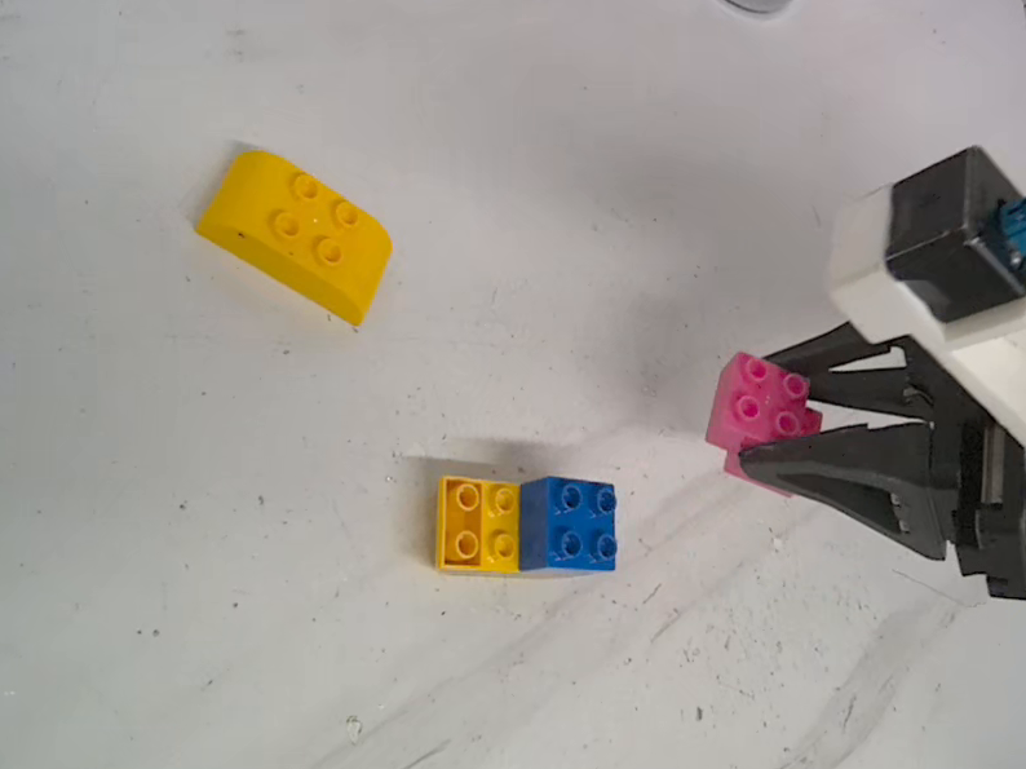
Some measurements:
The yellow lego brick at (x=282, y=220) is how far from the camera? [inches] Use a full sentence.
The yellow lego brick at (x=282, y=220) lies at roughly 11.8 in from the camera.
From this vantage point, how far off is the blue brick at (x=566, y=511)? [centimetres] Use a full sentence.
Measured from the camera, the blue brick at (x=566, y=511) is 32.1 cm away.
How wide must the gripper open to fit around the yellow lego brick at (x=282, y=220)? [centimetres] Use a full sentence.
The physical width of the yellow lego brick at (x=282, y=220) comes out to 3.6 cm.
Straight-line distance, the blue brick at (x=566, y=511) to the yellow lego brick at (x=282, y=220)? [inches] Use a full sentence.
The blue brick at (x=566, y=511) and the yellow lego brick at (x=282, y=220) are 5.5 in apart.
